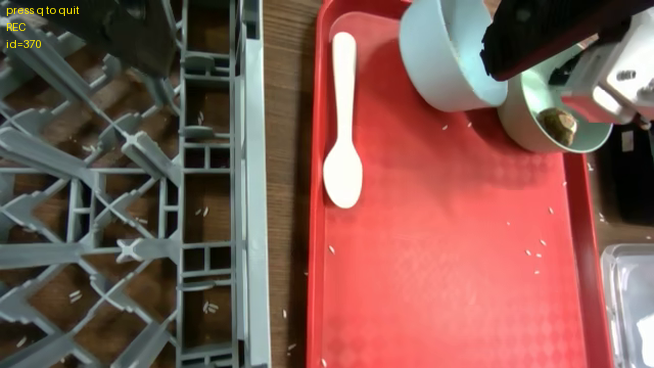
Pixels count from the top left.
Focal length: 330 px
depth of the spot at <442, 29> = 25 cm
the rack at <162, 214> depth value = 22 cm
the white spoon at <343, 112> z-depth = 28 cm
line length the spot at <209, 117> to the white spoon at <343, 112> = 11 cm
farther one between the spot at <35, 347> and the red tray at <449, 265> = the red tray at <449, 265>
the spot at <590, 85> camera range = 21 cm
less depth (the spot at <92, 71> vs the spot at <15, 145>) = the spot at <15, 145>
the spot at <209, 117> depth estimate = 26 cm
